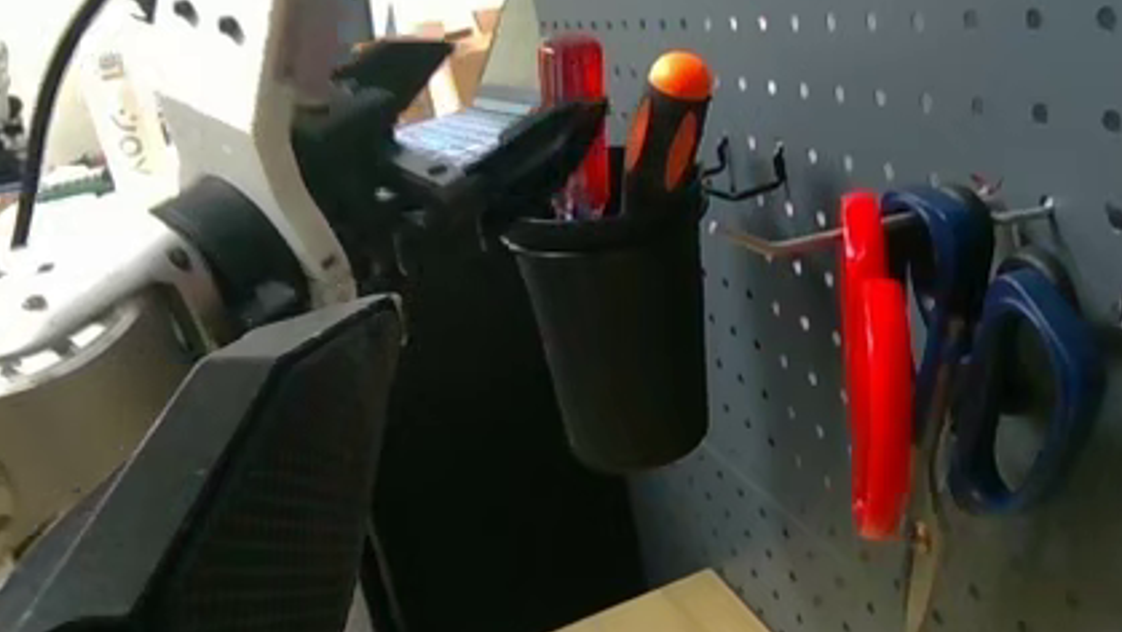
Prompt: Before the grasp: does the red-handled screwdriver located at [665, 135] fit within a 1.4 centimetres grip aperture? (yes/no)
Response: No

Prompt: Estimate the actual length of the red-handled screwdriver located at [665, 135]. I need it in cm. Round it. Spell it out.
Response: Six centimetres

